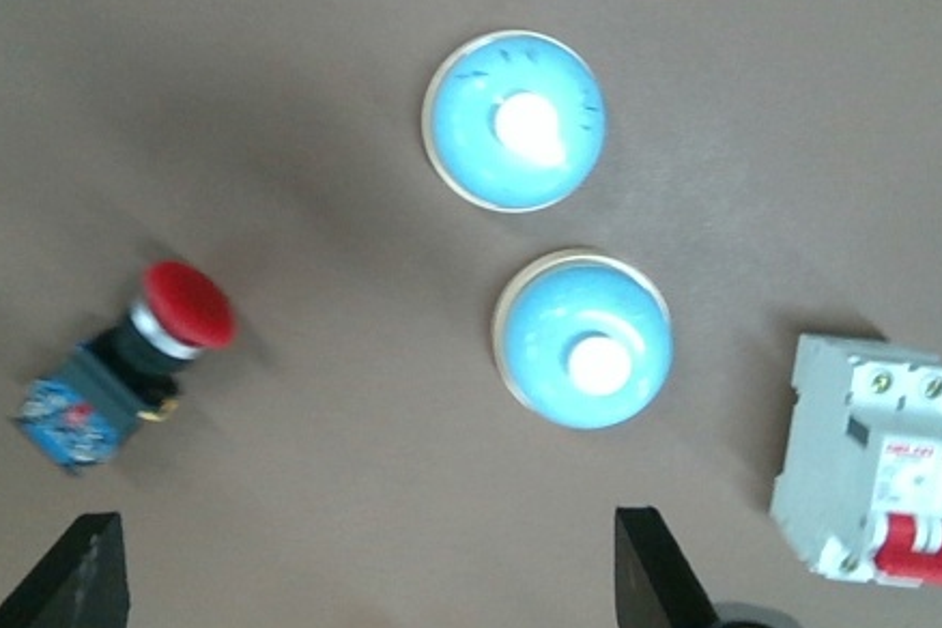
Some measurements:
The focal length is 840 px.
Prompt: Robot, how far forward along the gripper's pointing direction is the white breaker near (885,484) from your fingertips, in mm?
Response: 84 millimetres

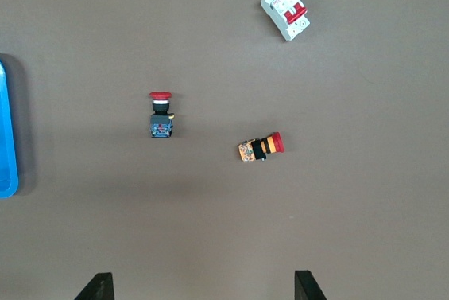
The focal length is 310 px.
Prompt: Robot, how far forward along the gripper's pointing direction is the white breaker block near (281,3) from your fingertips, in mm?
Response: 316 millimetres

